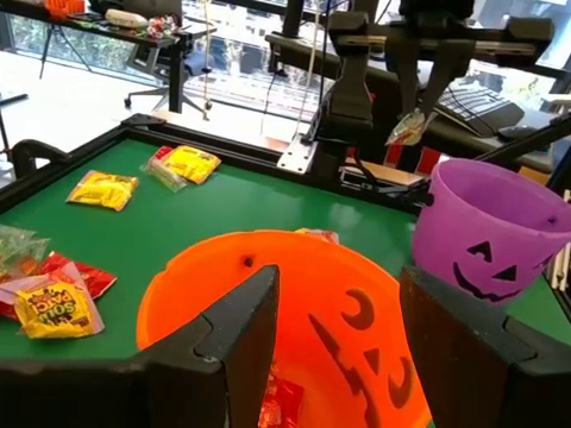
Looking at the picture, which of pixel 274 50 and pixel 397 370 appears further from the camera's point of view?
pixel 274 50

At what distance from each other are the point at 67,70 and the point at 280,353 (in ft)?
12.63

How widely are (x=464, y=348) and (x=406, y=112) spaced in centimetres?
30.2

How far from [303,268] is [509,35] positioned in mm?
247

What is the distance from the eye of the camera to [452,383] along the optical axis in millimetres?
74

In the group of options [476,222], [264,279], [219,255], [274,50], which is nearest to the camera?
[264,279]

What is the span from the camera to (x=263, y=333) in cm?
8.2

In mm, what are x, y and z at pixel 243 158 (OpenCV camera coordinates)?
(-73, -96, 676)

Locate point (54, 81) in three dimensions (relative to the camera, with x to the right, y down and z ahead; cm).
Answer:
(-188.2, -107.8, 314.0)

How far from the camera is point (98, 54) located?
3.31 metres

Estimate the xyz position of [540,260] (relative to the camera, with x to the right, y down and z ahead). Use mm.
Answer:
(276, 51, 408)

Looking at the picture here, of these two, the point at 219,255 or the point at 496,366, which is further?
the point at 219,255

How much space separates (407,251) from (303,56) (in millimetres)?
677

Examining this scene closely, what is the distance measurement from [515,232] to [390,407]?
0.23m

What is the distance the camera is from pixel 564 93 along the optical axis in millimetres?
2996

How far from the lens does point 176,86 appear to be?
221.3 centimetres

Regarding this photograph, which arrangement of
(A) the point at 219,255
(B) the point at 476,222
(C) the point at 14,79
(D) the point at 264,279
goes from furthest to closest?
(C) the point at 14,79
(B) the point at 476,222
(A) the point at 219,255
(D) the point at 264,279

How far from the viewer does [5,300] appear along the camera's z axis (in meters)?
0.33

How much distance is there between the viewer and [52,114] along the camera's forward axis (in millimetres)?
2656

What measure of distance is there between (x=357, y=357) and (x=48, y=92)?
11.152 ft

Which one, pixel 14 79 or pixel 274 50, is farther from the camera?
pixel 14 79

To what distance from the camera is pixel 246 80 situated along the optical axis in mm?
3332

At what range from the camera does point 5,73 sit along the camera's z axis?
305.6cm
